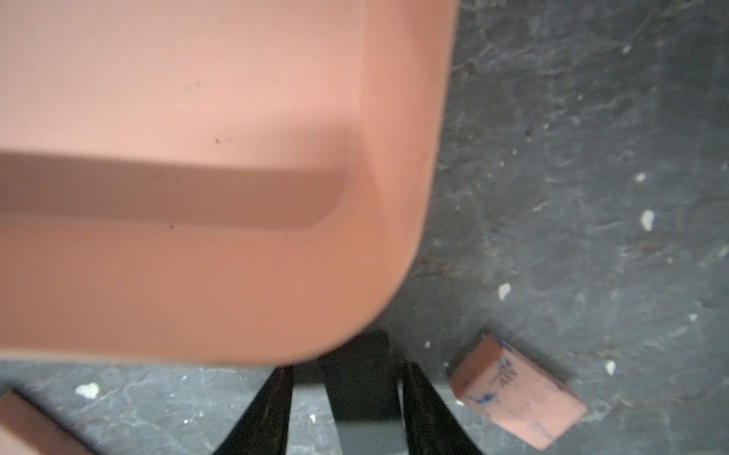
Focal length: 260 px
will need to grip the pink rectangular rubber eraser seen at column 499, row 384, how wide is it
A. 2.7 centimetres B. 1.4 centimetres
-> A
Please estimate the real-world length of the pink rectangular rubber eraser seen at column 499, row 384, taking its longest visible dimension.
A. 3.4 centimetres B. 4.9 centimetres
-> B
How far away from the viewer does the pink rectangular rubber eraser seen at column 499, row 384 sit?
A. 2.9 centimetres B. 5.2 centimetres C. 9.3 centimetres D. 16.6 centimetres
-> C
